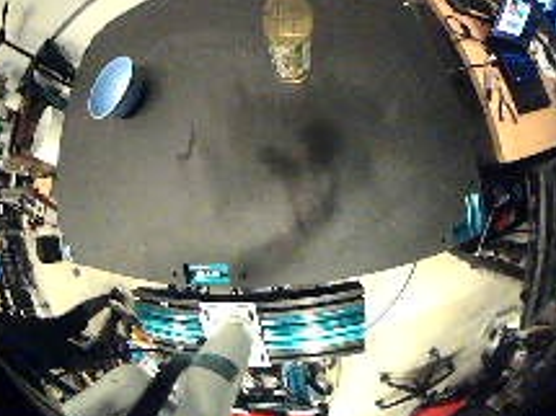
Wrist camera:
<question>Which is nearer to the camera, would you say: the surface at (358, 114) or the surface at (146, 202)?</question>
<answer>The surface at (358, 114).</answer>
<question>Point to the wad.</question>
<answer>I'd need a view that shows the wad, and this one doesn't.</answer>
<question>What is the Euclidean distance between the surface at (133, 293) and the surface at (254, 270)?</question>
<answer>44.3 cm.</answer>
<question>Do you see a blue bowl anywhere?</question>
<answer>Yes.</answer>
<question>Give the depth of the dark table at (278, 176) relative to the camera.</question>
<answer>32.7 cm.</answer>
